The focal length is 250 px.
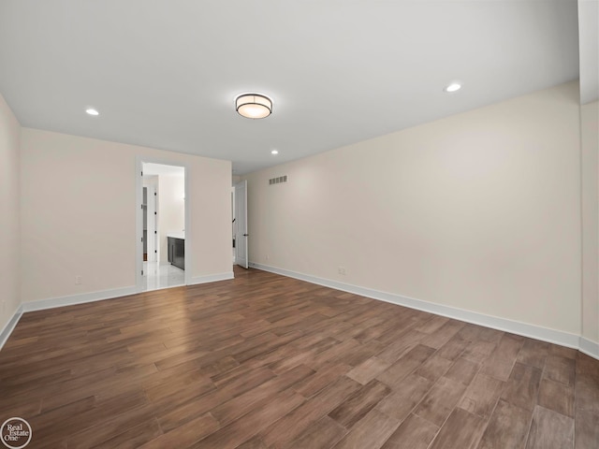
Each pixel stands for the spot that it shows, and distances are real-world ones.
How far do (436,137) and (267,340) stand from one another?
3.50 metres

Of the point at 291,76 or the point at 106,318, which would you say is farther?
the point at 106,318

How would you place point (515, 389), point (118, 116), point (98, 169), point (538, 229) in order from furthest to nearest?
point (98, 169), point (118, 116), point (538, 229), point (515, 389)

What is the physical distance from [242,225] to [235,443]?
5.73 meters

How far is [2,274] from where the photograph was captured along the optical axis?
271 centimetres

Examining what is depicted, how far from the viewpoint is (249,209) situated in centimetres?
729

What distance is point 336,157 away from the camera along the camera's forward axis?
4867 mm

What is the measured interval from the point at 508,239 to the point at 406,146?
185 cm

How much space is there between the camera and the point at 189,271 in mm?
5168

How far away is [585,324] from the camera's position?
8.04ft

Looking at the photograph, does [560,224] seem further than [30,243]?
No

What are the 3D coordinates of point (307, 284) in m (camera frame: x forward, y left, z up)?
(5.18, -0.17, -1.27)

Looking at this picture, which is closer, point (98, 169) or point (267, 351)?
point (267, 351)

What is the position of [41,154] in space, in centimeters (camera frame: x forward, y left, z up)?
(376, 394, 107)

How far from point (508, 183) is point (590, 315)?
4.95 feet

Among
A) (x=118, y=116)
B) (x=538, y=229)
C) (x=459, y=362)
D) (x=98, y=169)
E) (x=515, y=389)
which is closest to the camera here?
(x=515, y=389)

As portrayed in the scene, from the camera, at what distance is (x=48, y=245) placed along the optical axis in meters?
3.80

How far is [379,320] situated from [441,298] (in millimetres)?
969

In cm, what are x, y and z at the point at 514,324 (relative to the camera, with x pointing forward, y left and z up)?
(288, -251, -117)

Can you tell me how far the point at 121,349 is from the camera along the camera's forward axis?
2.54 meters

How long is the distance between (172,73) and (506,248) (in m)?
4.07

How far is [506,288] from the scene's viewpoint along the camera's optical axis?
2926 mm

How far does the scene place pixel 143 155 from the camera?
4637 mm
